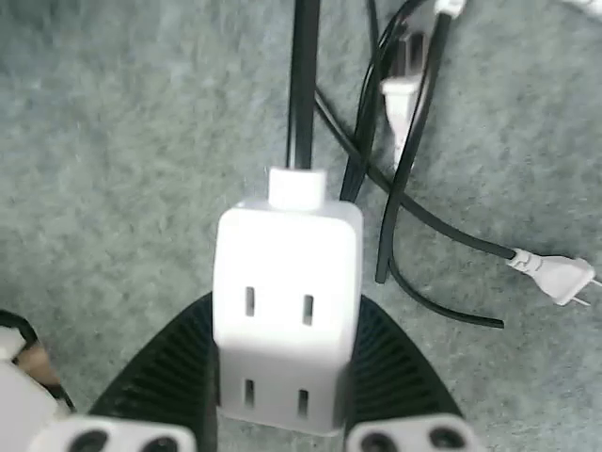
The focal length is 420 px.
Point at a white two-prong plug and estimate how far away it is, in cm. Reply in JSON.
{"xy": [555, 276], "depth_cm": 21.2}
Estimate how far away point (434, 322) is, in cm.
23.5
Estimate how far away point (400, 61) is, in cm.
16.7
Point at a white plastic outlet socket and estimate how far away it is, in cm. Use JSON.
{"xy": [287, 272], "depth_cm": 10.0}
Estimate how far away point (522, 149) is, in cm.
19.2
